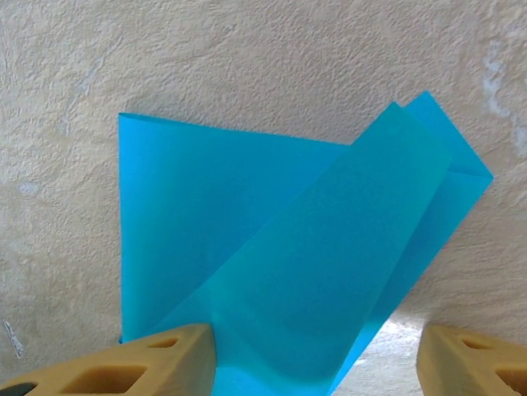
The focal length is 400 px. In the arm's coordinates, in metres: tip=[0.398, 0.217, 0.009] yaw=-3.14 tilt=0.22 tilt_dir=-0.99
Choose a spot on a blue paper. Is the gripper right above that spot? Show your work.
Blue paper: pixel (284, 241)
Spot straight below the gripper: (321, 341)
Gap right in the picture ≈ -0.008 m
Gap up in the picture ≈ 0.026 m
Picture right, in the arm's axes = (cos(yaw), sin(yaw)) = (cos(-3.14), sin(-3.14)) = (-1.000, -0.002)
Picture up, in the arm's axes = (-sin(yaw), cos(yaw)) = (0.002, -1.000)
Move = gap right × picture right + gap up × picture up = -0.008 × (-1.000, -0.002) + 0.026 × (0.002, -1.000) = (0.008, -0.026) m
Target = tip + move = (0.398, 0.217) + (0.008, -0.026) = (0.406, 0.191) m
Length of the move = √(0.008² + (-0.026)²) = 0.027 m
Lined up (within 0.02 m)? 0.027 ≥ 0.02, so no
